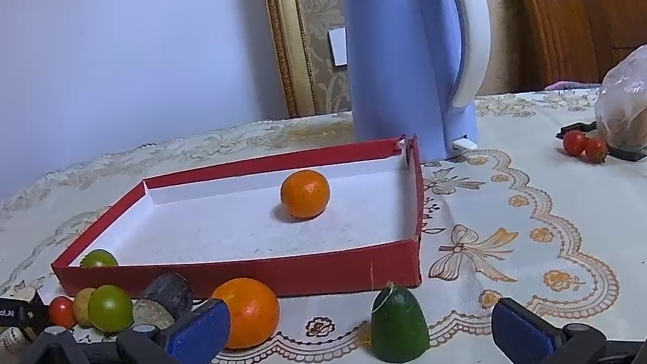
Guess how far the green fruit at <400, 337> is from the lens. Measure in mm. Estimated at 197 mm.
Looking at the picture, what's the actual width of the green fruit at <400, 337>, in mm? I'd put it at 28 mm.
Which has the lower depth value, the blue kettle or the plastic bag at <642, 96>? The nearer one is the plastic bag.
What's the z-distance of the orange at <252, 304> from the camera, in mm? About 221 mm.
